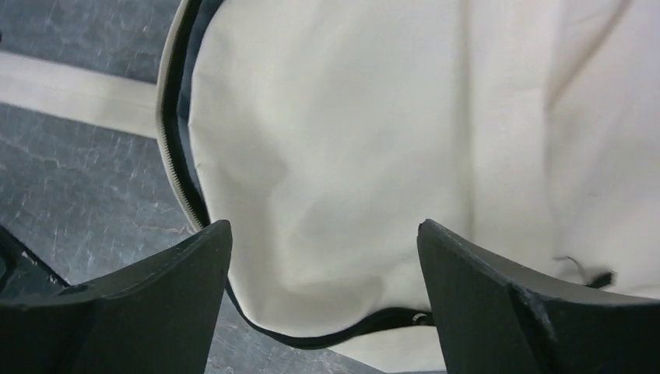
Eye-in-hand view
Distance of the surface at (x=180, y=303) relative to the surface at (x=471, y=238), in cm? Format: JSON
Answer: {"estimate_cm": 15.8}
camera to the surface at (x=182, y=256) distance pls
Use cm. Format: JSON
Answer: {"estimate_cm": 9.9}
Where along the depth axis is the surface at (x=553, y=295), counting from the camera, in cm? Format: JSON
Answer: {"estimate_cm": 6.7}
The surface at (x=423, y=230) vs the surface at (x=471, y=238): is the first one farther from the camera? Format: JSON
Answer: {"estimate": false}
